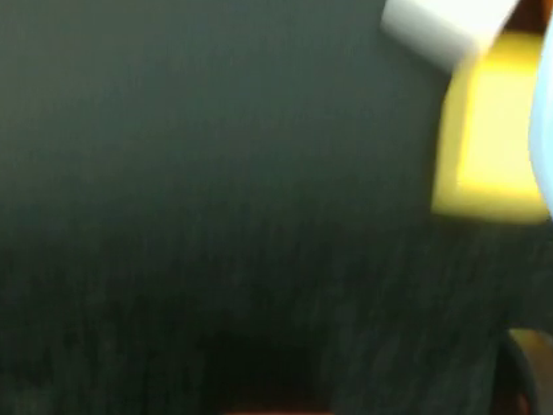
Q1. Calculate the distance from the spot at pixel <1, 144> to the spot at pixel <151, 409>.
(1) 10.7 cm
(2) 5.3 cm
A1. 1

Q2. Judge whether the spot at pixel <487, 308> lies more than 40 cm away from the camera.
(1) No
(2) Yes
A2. 1

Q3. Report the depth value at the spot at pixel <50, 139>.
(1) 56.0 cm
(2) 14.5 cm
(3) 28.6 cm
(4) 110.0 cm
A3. 3

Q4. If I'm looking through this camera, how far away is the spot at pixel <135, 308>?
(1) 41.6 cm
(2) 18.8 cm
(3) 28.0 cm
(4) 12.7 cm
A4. 3

